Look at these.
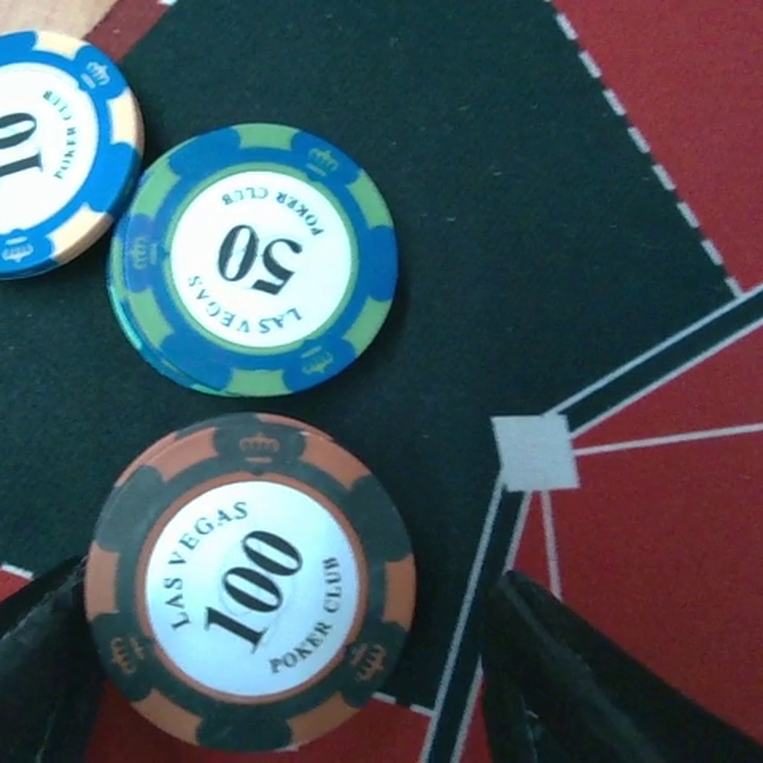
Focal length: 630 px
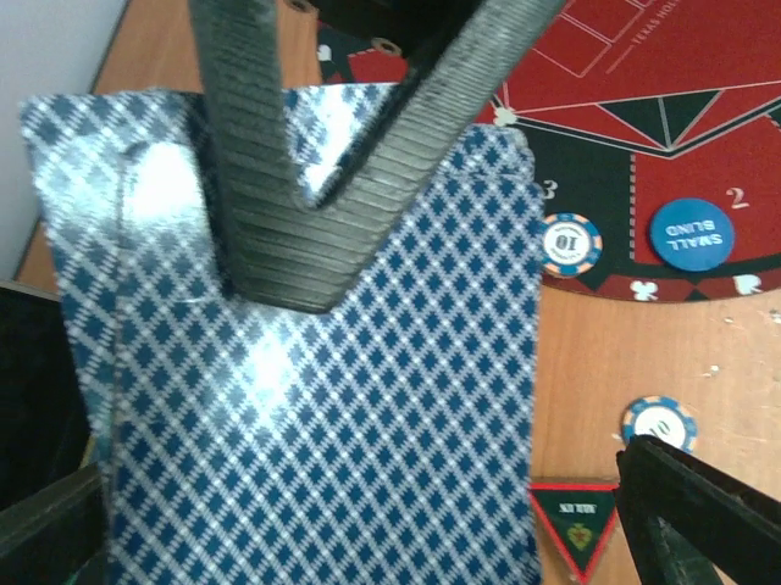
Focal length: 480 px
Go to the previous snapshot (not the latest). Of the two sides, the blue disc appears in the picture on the left.
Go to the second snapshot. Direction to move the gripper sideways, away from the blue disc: left.
